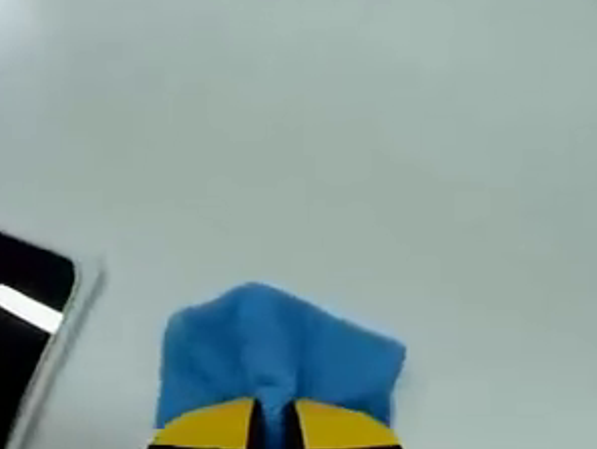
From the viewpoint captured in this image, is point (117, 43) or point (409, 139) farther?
point (117, 43)

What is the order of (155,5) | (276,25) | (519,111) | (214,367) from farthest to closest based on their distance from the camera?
(155,5), (276,25), (519,111), (214,367)

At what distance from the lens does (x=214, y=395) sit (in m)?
0.124

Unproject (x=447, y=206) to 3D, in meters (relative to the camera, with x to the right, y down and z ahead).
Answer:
(0.068, -0.008, 0.185)

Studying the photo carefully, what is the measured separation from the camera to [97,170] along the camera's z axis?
20.3cm

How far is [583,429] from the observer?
0.125 m

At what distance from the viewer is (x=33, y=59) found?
27.8cm

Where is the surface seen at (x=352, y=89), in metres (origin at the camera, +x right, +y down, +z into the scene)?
(0.032, -0.076, 0.232)

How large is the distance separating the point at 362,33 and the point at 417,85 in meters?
0.064

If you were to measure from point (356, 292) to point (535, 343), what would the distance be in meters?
0.078

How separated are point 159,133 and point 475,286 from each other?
173 millimetres

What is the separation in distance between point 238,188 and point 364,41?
0.144m

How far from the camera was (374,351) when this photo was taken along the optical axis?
12.9 centimetres

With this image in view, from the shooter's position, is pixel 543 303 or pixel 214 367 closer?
pixel 214 367

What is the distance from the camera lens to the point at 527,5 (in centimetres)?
30.6

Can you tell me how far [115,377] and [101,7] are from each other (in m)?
0.329

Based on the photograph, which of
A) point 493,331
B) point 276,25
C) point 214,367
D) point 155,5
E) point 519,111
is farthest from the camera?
point 155,5

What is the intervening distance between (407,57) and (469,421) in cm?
21.2

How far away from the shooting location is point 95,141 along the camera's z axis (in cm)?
21.6

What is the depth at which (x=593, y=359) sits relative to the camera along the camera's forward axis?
0.462 ft

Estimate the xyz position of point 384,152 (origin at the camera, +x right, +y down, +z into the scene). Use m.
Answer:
(0.043, -0.035, 0.204)

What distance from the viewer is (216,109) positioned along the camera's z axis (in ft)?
0.738

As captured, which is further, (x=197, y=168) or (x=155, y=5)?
(x=155, y=5)
